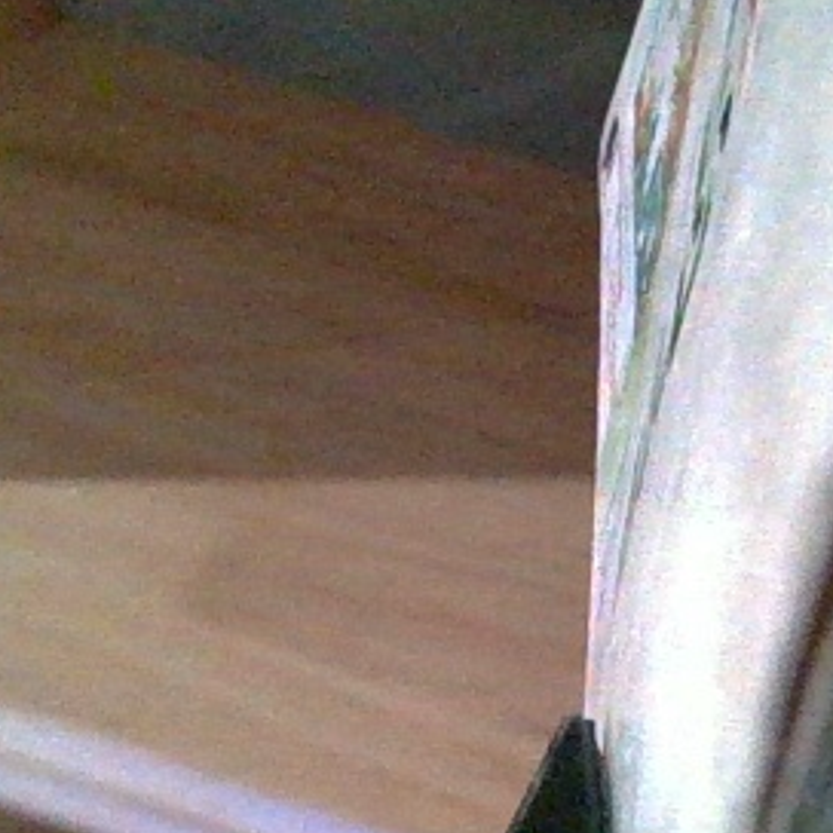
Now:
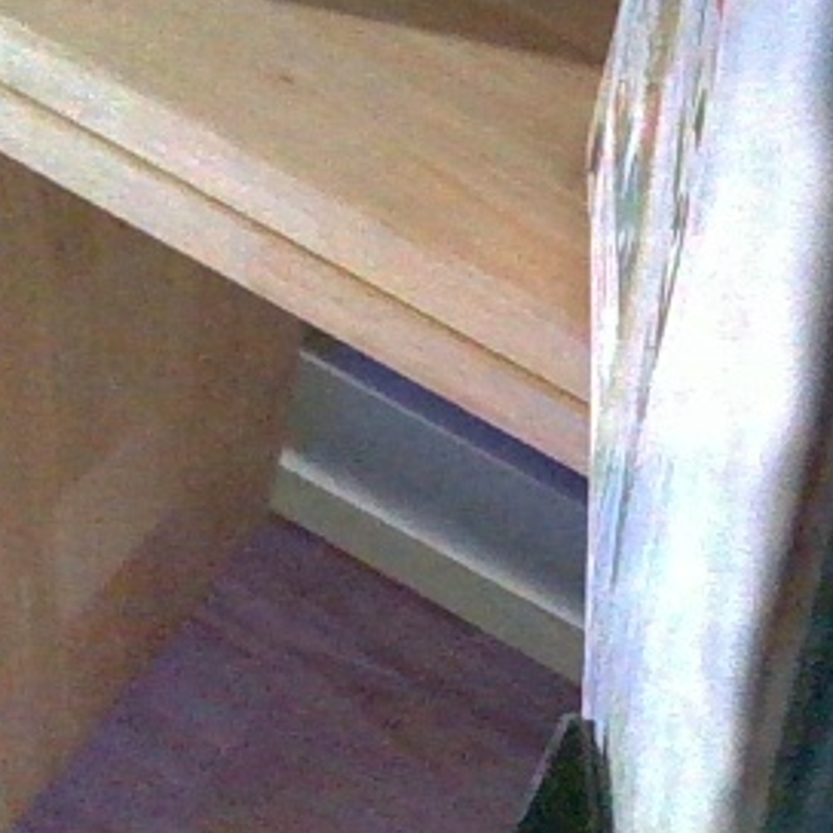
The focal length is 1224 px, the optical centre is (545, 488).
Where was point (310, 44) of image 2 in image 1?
out of view
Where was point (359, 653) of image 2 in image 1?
out of view
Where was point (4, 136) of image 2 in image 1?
out of view
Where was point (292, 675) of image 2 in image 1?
out of view
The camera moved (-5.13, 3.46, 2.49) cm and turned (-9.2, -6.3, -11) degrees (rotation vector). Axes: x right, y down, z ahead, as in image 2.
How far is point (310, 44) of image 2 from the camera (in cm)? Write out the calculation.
Same point in image 1: out of view, so can't triangulate
Depth by eye: about 25.9 cm
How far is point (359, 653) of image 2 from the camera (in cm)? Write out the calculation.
Same point in image 1: out of view, so can't triangulate
Depth by eye: about 83.0 cm
